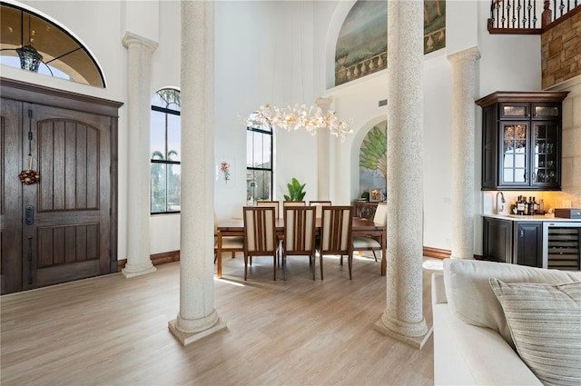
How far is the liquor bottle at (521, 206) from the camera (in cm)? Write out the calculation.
Edge pixels: (520, 195), (521, 215)
True size ≈ 33.2 cm
Size in the image = √((521 - 520)² + (215 - 195)²) = 20 px
Focal length ≈ 270 px
Depth = focal length · true size / size in the image = 270 · 33.2 / 20 = 448.2 cm
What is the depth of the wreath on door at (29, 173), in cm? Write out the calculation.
Edge pixels: (29, 154), (29, 185)
True size ≈ 39.2 cm
Size in the image = 185 - 154 = 31 px
Depth = focal length · true size / size in the image = 270 · 39.2 / 31 = 341.4 cm
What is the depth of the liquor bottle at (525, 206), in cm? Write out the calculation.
Edge pixels: (525, 196), (527, 214)
True size ≈ 29.8 cm
Size in the image = √((527 - 525)² + (214 - 196)²) = 18 px
Depth = focal length · true size / size in the image = 270 · 29.8 / 18 = 447.0 cm
